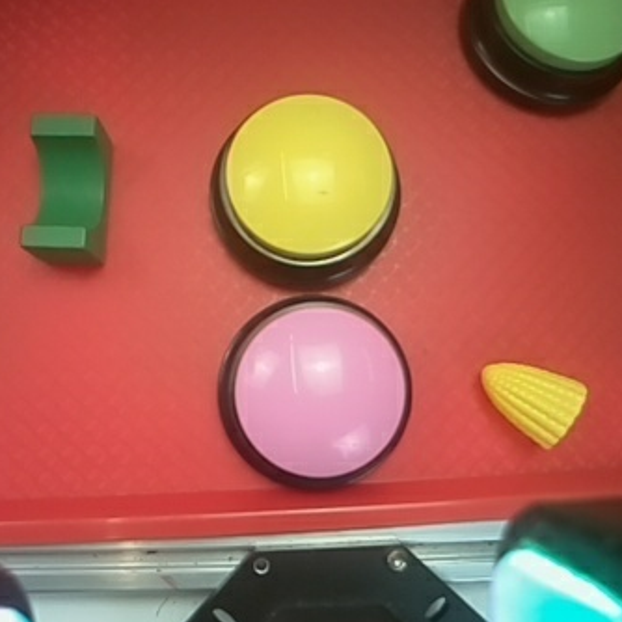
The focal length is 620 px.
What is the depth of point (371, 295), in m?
0.305
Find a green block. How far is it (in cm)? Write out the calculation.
Pixel: (69, 231)
Edges: (61, 264), (72, 115)
Apparent size = sqrt((72 - 61)^2 + (264 - 115)^2) = 149 px
Real size ≈ 6.9 cm
Depth = focal length * real size / apparent size = 620 * 6.9 / 149 = 28.7 cm
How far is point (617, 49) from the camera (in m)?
0.284
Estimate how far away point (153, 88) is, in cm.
30.5
